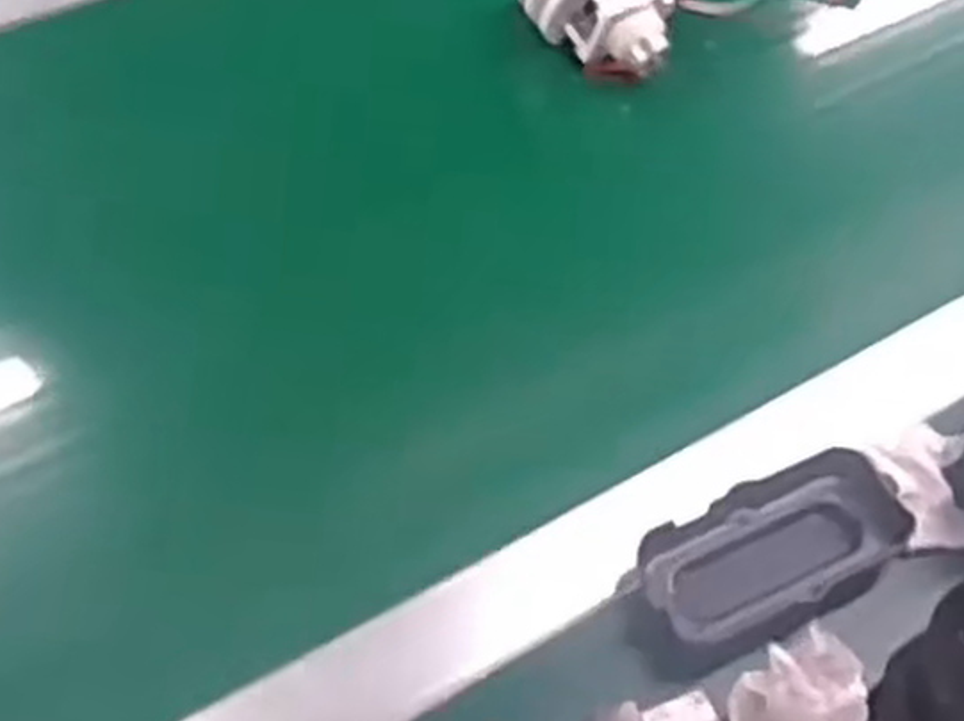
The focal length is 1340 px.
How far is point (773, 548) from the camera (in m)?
0.528
